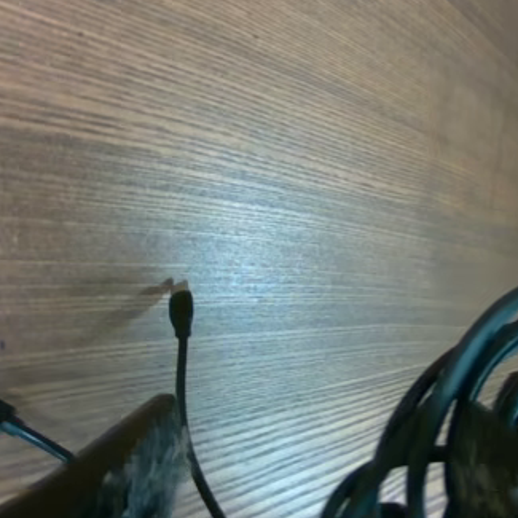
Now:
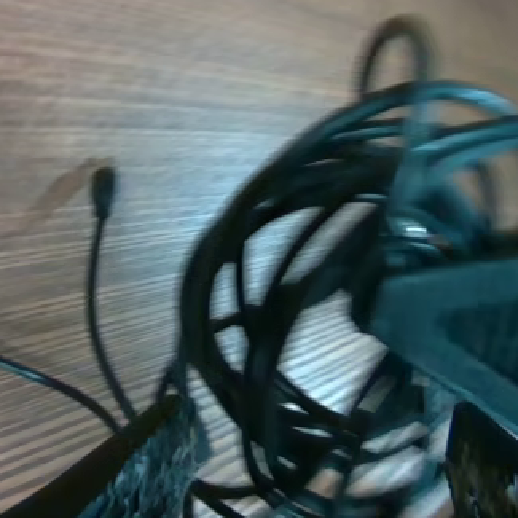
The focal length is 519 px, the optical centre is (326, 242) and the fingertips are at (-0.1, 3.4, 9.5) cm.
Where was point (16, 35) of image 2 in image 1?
[152, 112]
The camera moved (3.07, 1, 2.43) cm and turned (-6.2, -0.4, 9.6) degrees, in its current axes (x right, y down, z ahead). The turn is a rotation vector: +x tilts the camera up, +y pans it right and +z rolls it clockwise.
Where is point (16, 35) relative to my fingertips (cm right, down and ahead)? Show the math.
Match in image 1: (152, 112)
Lens distortion: small
With the camera's turn undone = (152, 112) rotated by (6.2, 0.4, -9.6) degrees = (126, 83)
Disparity in x = 126 − 16 = 110 px
Pixels from centre = 126 − 326 = -200 px
Depth = (focal length × move right − pixels from centre × move ahead) ÷ disparity = (519 × 3.07 − (-200) × 2.43) ÷ 110 = (1593.33 − (-486)) ÷ 110 = 2079.33 ÷ 110 = 18.9 cm
Right of the camera = (x − centre x) × depth ÷ focal length = (16 − 326) × 18.9 ÷ 519 = -11.3 cm
Down from the camera = (y − centre y) × depth ÷ focal length = (35 − 242) × 18.9 ÷ 519 = -7.5 cm
Offset = (right, down, depth) − fingertips = (-11.3, -7.5, 18.9) − (-0.1, 3.4, 9.5) = (-11.2, -10.9, 9.4) cm
Is that point where the fingertips would close? no
